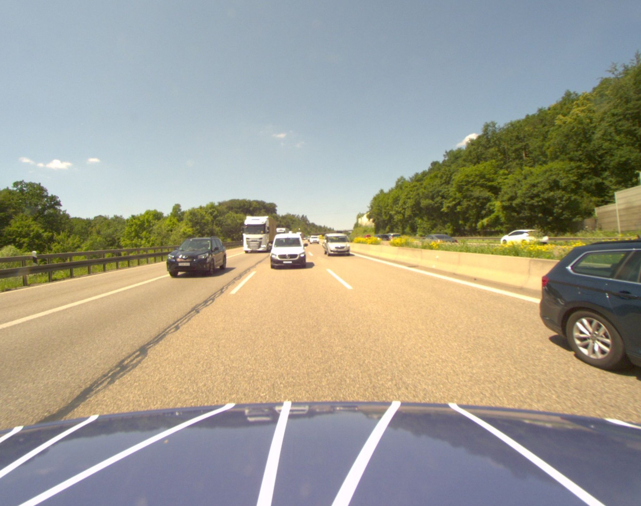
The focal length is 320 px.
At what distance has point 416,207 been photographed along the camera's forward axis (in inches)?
2916

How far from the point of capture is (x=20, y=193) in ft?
215

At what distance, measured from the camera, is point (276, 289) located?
34.4 feet

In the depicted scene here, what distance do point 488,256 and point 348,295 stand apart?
587 cm

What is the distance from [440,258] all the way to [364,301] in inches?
268

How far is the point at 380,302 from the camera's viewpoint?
832cm

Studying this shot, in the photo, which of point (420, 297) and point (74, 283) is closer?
point (420, 297)

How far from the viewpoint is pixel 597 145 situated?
50.1m

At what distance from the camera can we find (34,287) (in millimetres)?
11897

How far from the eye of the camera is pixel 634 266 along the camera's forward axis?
368 centimetres

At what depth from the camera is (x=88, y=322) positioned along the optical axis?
648 centimetres

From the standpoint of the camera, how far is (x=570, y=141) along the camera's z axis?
2027 inches

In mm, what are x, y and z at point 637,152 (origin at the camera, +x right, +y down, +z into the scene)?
(39071, -12669, 44134)

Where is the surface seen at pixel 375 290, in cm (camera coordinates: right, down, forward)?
(163, 113, 1023)

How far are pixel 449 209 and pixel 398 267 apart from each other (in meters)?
45.5

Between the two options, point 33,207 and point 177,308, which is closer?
point 177,308

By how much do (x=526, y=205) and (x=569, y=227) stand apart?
4.54 metres

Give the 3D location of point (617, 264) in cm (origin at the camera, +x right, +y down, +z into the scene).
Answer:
(318, 11, 386)

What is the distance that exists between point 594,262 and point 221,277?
12.2 meters

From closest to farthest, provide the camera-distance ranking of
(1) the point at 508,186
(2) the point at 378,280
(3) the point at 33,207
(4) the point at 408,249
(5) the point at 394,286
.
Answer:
(5) the point at 394,286
(2) the point at 378,280
(4) the point at 408,249
(1) the point at 508,186
(3) the point at 33,207

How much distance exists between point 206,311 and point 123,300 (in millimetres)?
3346

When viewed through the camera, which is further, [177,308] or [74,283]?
[74,283]

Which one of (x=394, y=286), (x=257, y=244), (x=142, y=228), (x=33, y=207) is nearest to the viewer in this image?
(x=394, y=286)
